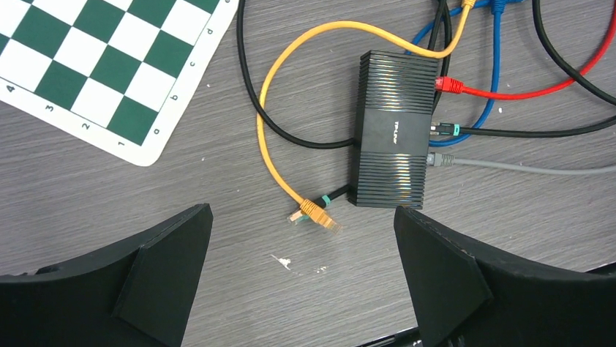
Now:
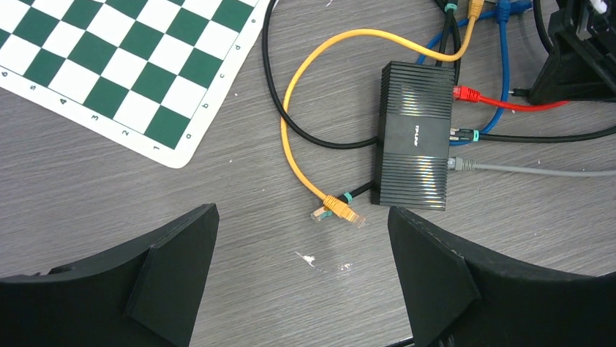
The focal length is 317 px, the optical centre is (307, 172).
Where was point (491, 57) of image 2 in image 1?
[482, 51]
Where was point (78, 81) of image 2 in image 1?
[27, 65]
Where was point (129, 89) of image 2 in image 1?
[87, 76]
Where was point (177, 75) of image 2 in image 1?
[142, 61]
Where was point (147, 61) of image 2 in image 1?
[107, 43]
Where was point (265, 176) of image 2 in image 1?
[239, 175]
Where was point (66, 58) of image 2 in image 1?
[10, 38]
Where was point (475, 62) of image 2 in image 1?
[467, 56]
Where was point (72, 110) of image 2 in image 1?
[22, 98]
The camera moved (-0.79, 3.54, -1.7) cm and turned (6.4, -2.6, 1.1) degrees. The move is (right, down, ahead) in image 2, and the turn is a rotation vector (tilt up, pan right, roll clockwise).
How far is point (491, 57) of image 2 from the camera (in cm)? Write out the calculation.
Match in image 1: (482, 51)
Lens distortion: small
Without the rotation = (482, 51) rotated by (-6.4, 2.6, -1.1) degrees = (492, 84)
Parallax in y = 84 - 57 = 27 px
Pixels from centre = 84 - 172 = -88 px
Depth = (focal length · move down - pixels from centre · move ahead) / parallax = (317 · 3.54 - (-88) · (-1.7)) / 27 = (1122.18 - 149.6) / 27 = 972.58 / 27 = 36.0 cm
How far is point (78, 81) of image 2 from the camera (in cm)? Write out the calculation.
Match in image 1: (27, 65)
Lens distortion: small
Without the rotation = (27, 65) rotated by (-6.4, 2.6, -1.1) degrees = (58, 111)
Parallax in y = 111 - 81 = 30 px
Pixels from centre = 111 - 172 = -61 px
Depth = (focal length · move down - pixels from centre · move ahead) / parallax = (317 · 3.54 - (-61) · (-1.7)) / 30 = (1122.18 - 103.7) / 30 = 1018.48 / 30 = 33.9 cm
